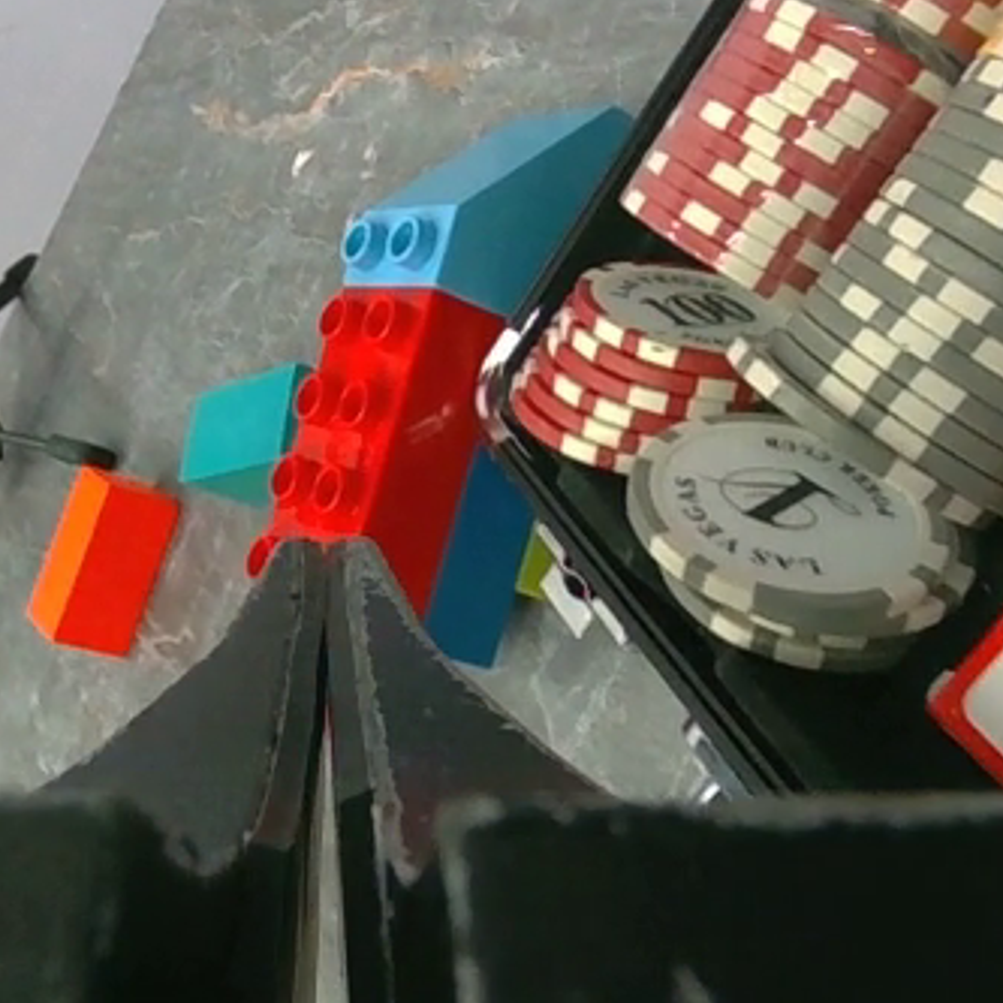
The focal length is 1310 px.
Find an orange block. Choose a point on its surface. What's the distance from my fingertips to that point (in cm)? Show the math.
Where the fingertips would meet: at (329, 564), depth ~ 14.9 cm
Orange block: at (118, 516), depth ~ 38.7 cm
Ahead = object depth - fingertip depth = 38.7 - 14.9 = 23.8 cm
Right of the fingertips ~ -6.4 cm
Down from the fingertips ~ 1.3 cm
Straight-line distance = sqrt(ahead**2 + right**2 + down**2) = sqrt(23.8**2 + (-6.4)**2 + 1.3**2) = 24.7 cm
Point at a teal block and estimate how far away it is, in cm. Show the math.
Location: (245, 411)
Edge pixels: (225, 496), (255, 373)
Size in the image = sqrt((255 - 225)**2 + (496 - 373)**2) = 127 px
Actual size ~ 3.3 cm
Depth = focal length * actual size / size in the image = 1310 * 3.3 / 127 = 34.0 cm
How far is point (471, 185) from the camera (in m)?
0.24
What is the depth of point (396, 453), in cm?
23.2
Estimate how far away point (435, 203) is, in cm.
24.2
